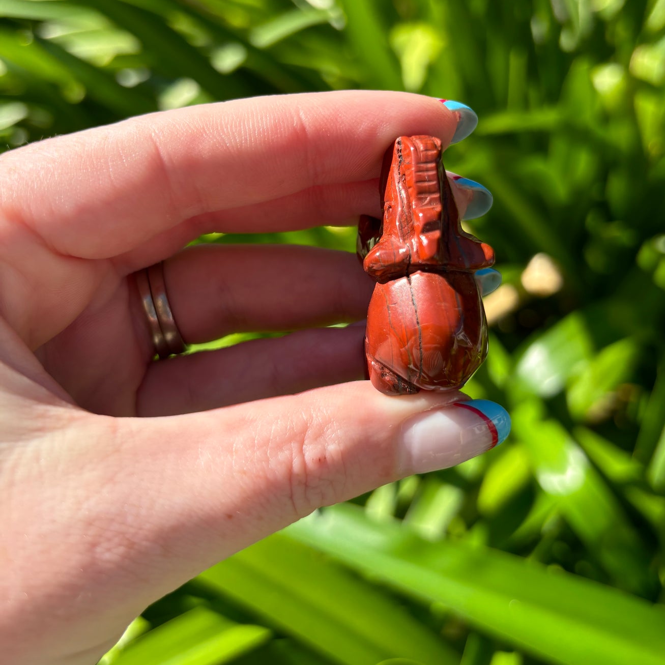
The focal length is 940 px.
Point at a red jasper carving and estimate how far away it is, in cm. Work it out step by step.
Position in the image: (421, 278)
Endpoints: (413, 138), (427, 387)
Span in pixels = sqrt((427 - 413)**2 + (387 - 138)**2) = 249 px
True span ~ 3.6 cm
Depth = focal length * true span / span in pixels = 940 * 3.6 / 249 = 13.6 cm
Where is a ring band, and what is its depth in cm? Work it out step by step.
Position in the image: (159, 312)
Endpoints: (148, 267), (171, 354)
Span in pixels = sqrt((171 - 148)**2 + (354 - 267)**2) = 90 px
True span ~ 1.7 cm
Depth = focal length * true span / span in pixels = 940 * 1.7 / 90 = 17.8 cm
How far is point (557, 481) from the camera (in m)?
0.180
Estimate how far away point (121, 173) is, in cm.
15.5
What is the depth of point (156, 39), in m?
0.245
